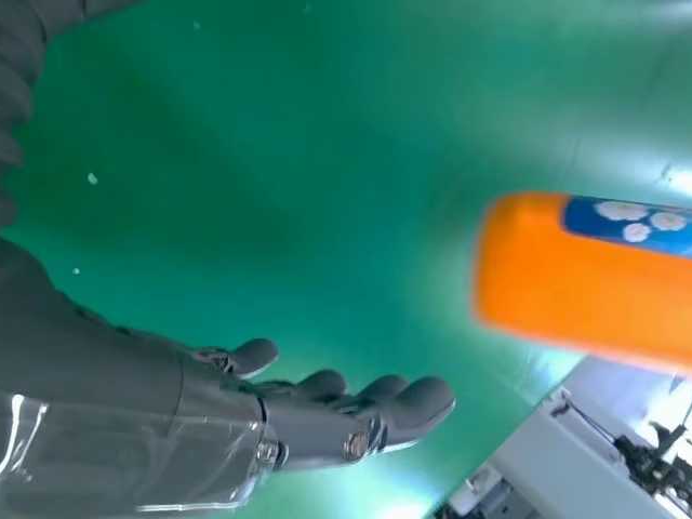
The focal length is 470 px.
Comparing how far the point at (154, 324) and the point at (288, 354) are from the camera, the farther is the point at (288, 354).
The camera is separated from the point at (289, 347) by 11.3 inches.
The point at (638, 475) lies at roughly 45.7 inches from the camera.
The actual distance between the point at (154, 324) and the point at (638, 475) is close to 52.9 inches.
